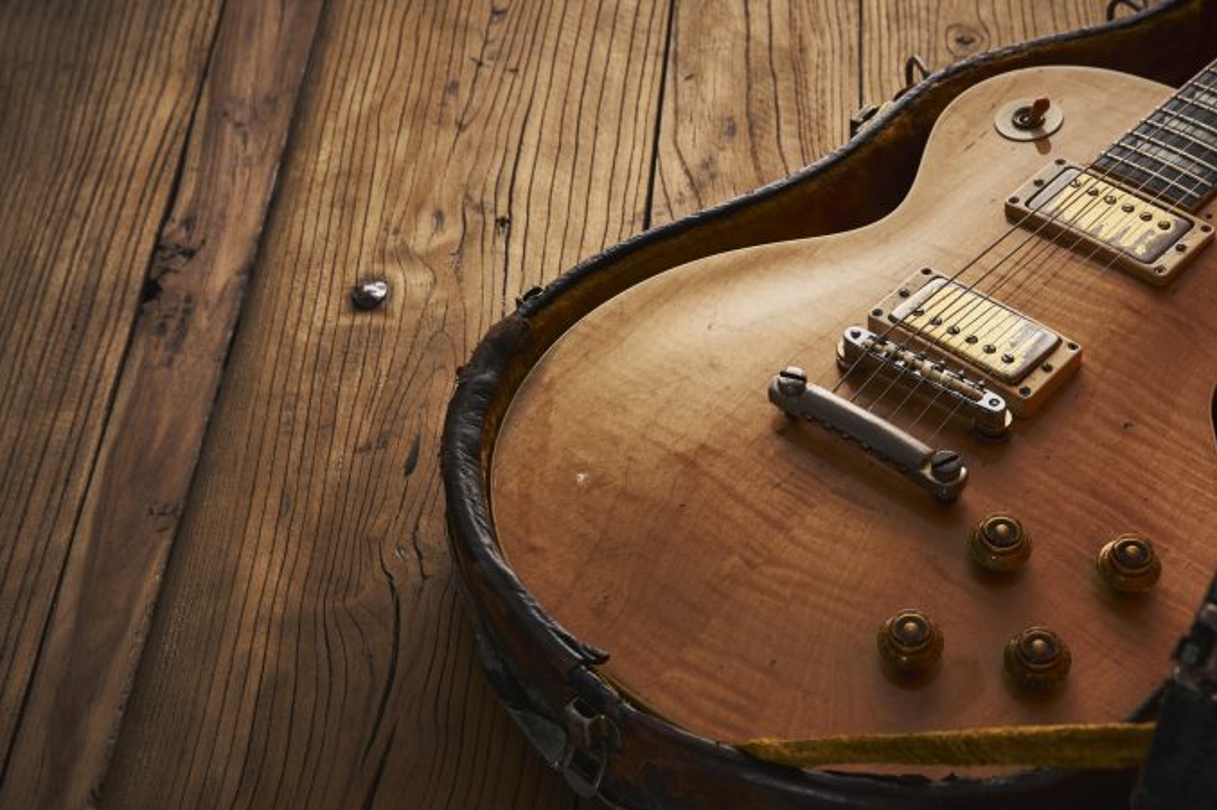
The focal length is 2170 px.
**I'd like the distance from the camera to the case latch at (586,748). A rough figure will do.**
Somewhere near 899 millimetres.

